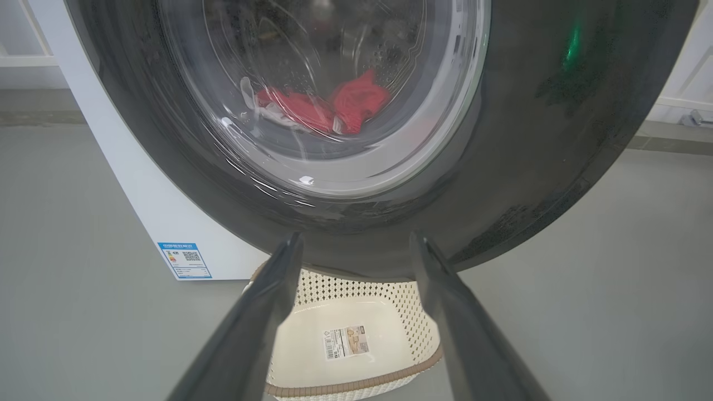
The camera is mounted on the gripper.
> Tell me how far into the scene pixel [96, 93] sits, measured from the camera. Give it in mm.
~296mm
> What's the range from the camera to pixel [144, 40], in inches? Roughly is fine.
~10in
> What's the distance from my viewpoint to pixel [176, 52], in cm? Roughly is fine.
~29cm
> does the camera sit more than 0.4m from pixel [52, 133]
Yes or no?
Yes
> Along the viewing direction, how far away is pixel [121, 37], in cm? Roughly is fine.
~25cm
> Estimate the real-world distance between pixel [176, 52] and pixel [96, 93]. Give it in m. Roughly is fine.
~0.11m
